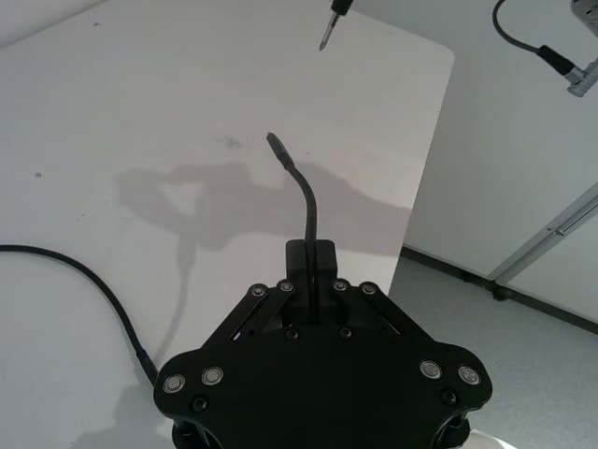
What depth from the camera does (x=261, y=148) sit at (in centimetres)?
44.5

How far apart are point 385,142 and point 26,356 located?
18.28 inches

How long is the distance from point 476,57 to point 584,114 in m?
0.235

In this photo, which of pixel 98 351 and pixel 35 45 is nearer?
pixel 98 351

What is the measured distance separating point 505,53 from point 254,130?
0.538 metres

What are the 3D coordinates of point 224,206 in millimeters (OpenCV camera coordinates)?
(-73, -20, 368)

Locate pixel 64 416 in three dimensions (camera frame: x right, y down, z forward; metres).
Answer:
(-0.143, 0.116, 0.222)

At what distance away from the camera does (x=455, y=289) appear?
120.6 centimetres

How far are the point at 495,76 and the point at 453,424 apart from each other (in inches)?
31.34

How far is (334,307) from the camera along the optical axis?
0.490ft

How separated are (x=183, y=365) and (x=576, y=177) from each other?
95.9 centimetres

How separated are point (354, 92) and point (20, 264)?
49.8cm

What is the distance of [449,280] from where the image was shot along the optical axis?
1.223 meters

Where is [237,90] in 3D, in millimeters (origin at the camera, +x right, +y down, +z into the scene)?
(-86, -194, 523)

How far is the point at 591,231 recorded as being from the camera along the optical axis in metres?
0.891

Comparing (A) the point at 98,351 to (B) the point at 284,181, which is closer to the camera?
(A) the point at 98,351

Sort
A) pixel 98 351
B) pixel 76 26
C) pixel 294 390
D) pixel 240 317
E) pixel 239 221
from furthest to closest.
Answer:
pixel 76 26
pixel 239 221
pixel 98 351
pixel 240 317
pixel 294 390

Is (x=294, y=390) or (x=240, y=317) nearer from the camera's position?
(x=294, y=390)

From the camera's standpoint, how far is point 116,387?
0.241 m

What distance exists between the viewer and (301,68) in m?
0.612

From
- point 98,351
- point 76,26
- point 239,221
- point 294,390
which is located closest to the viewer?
point 294,390

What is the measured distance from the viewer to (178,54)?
546 mm

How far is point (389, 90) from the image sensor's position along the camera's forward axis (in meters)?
0.617
